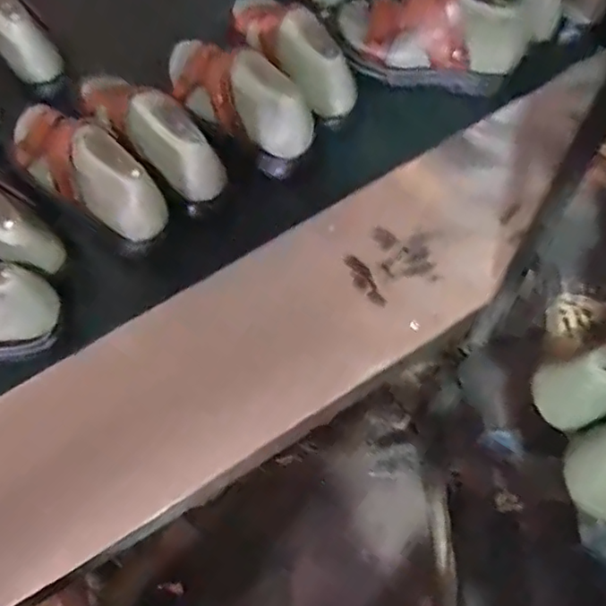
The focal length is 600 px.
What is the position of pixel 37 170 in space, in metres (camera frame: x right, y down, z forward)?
(-0.339, -0.160, 0.791)

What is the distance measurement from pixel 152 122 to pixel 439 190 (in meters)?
0.376

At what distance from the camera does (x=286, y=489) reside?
48.97 inches

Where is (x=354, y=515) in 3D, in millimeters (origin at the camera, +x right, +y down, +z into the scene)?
(111, 460, 1234)

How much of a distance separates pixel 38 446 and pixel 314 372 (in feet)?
1.509

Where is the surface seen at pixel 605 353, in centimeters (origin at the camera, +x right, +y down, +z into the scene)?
(22.3, 4.1, 45.1)

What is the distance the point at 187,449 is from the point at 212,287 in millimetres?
300

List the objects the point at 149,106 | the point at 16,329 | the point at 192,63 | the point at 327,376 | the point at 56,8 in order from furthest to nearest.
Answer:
the point at 56,8 > the point at 327,376 > the point at 192,63 > the point at 149,106 > the point at 16,329

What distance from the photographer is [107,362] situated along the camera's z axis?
76.8 cm

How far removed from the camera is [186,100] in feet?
2.991

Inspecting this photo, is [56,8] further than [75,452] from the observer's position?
Yes

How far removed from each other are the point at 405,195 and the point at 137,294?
382mm

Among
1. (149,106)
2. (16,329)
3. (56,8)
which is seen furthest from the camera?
(56,8)

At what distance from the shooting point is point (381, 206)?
881 mm

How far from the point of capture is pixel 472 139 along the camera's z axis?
88.7cm

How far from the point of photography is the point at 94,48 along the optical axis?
50.04 inches

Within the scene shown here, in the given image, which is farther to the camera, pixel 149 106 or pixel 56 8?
pixel 56 8

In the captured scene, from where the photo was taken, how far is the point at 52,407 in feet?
2.457

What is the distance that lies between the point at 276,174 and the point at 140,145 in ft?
0.580

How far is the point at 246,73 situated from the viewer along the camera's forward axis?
82.7 cm

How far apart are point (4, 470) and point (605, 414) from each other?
700 millimetres

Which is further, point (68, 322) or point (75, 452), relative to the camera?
point (75, 452)

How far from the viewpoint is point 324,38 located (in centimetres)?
84.0
